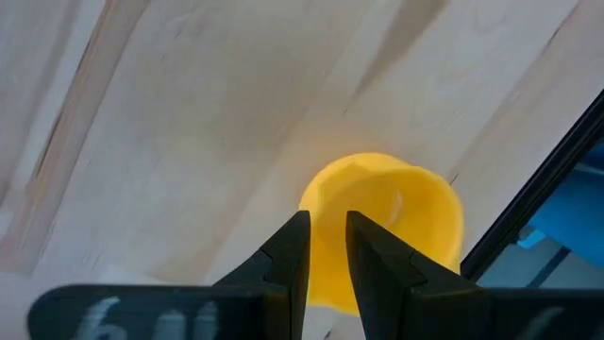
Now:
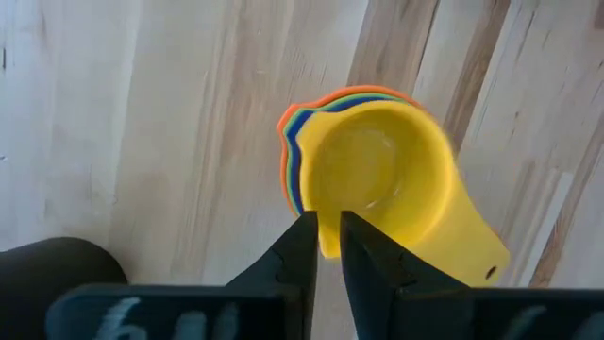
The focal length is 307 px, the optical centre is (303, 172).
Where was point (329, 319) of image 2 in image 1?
out of view
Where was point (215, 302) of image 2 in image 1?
on the gripper
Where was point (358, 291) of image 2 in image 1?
on the gripper
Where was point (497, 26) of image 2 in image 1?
out of view
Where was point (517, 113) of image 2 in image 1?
out of view
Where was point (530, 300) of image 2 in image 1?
on the gripper
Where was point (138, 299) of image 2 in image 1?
on the gripper
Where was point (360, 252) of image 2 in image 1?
on the gripper
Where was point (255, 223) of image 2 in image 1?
out of view
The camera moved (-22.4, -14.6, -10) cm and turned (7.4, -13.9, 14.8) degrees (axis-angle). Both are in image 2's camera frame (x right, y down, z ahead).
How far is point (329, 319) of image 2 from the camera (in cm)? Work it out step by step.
Same point in image 1: out of view, so can't triangulate
Estimated depth ~ 23.2 cm
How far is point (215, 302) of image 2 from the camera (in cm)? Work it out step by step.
Same point in image 1: it moves with the camera, so can't triangulate
Estimated depth ~ 3.5 cm
